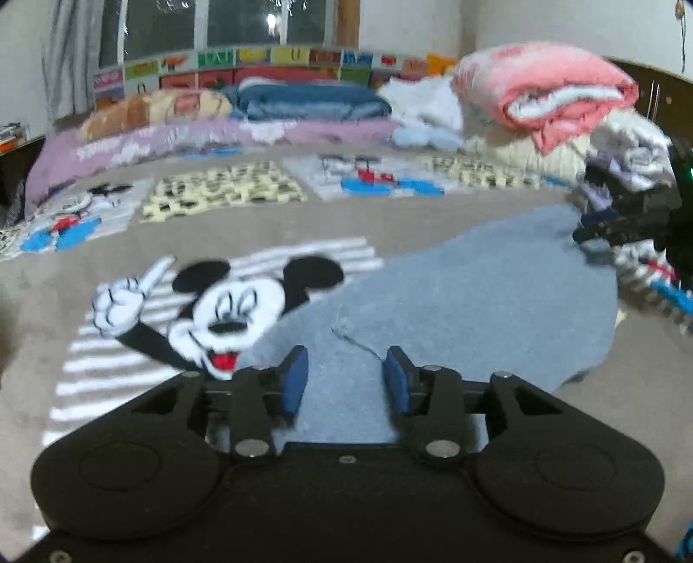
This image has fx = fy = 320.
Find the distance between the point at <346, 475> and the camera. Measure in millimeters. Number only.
54
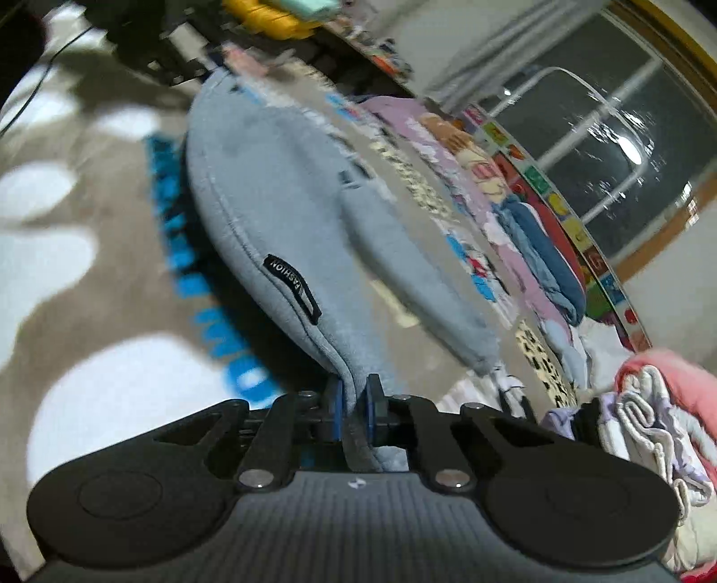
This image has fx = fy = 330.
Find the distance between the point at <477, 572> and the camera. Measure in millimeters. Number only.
33
